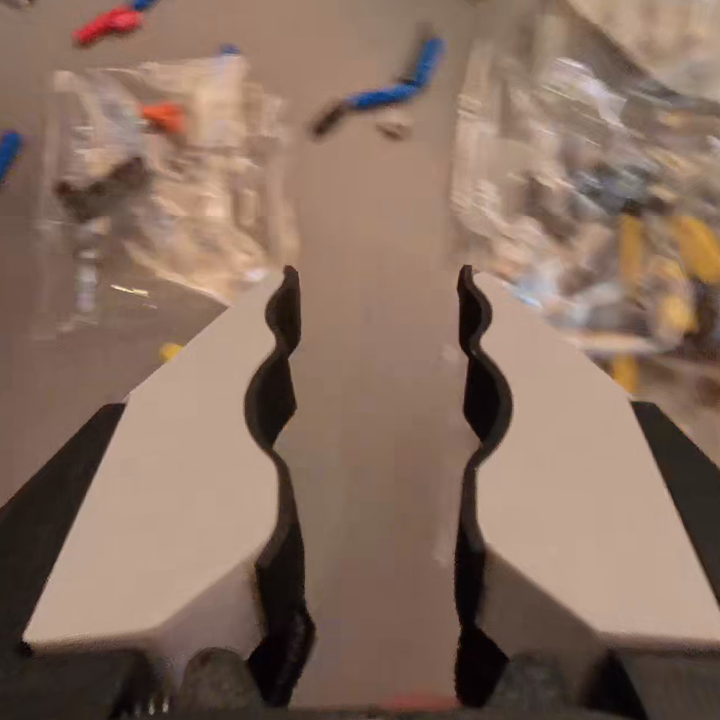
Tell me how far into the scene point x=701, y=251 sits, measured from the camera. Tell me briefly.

Seen from the camera, point x=701, y=251 lies at a depth of 0.196 meters.

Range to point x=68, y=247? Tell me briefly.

Along the camera's viewing axis, point x=68, y=247 is 0.227 meters out.

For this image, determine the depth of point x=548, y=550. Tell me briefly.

The distance from the camera to point x=548, y=550 is 0.071 meters.

